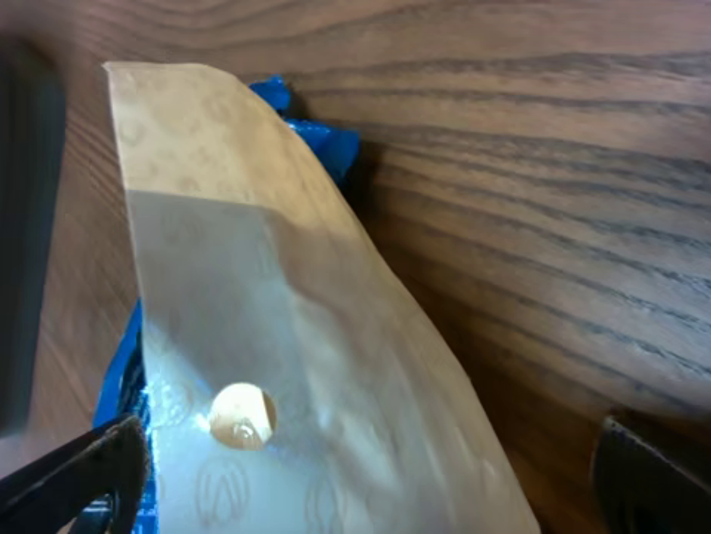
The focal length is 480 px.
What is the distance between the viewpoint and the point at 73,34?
32.0 cm

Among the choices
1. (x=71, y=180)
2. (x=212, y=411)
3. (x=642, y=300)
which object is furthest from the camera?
(x=71, y=180)

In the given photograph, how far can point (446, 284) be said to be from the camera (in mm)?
125

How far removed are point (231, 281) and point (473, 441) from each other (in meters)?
0.048

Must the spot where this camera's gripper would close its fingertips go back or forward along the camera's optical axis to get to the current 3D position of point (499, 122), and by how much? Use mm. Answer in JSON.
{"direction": "forward", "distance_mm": 20}

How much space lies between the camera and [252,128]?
93 mm

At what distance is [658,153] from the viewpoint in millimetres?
92

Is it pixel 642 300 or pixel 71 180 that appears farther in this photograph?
pixel 71 180

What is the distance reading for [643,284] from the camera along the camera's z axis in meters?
0.094

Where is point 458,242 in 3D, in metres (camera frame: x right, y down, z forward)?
(0.027, -0.006, 0.123)

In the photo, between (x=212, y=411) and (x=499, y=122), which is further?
(x=499, y=122)

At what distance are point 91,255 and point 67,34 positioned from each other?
6.16 inches

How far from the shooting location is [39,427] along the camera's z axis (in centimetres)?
38.7

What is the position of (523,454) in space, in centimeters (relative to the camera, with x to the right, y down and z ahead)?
(4.0, 4.4, 11.1)

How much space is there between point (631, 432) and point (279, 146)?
0.083 metres

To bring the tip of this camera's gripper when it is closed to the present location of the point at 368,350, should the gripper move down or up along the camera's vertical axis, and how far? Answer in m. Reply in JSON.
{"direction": "up", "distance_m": 0.021}

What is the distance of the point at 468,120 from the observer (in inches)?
4.74

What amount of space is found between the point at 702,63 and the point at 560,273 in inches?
1.88

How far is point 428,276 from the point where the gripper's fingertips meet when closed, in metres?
0.050

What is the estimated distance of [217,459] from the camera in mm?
68

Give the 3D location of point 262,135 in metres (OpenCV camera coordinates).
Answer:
(-0.018, -0.025, 0.094)

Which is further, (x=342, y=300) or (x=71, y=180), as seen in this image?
(x=71, y=180)

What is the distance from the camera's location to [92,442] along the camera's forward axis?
0.264 ft

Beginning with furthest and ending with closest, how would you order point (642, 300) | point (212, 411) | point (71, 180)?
point (71, 180), point (642, 300), point (212, 411)

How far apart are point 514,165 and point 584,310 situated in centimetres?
3.7

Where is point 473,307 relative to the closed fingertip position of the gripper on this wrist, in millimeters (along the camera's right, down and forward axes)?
(27, -24, 25)

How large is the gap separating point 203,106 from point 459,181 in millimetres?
64
